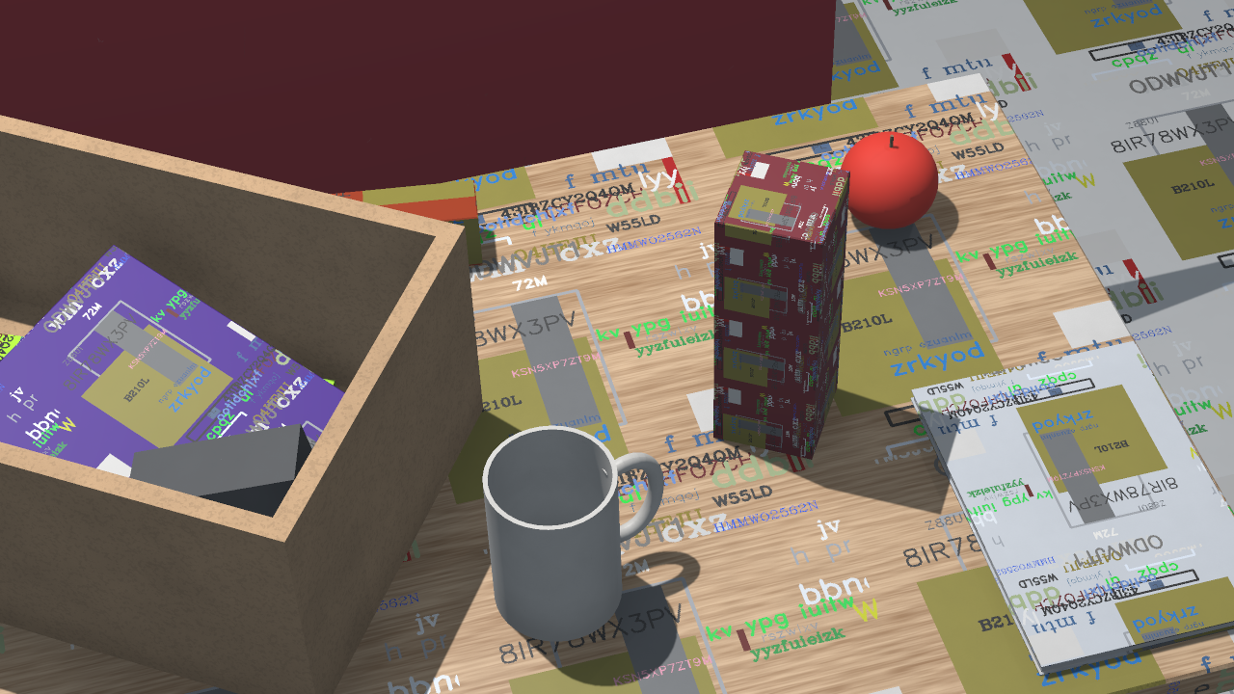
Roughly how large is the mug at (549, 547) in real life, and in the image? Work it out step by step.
Real span ≈ 13.1 cm
Opposite edges: (520, 631), (590, 435)
Apparent span = sqrt((590 - 520)^2 + (631 - 435)^2) = 208 px
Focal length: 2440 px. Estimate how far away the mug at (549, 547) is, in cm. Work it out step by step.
Distance = focal length * real span / apparent span = 2440 * 13.1 / 208 = 153.7 cm
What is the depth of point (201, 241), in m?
1.58
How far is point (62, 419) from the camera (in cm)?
150.2
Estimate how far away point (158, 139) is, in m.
2.12
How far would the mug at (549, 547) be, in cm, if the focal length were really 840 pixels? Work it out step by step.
Distance = focal length * real span / apparent span = 840 * 13.1 / 208 = 52.9 cm
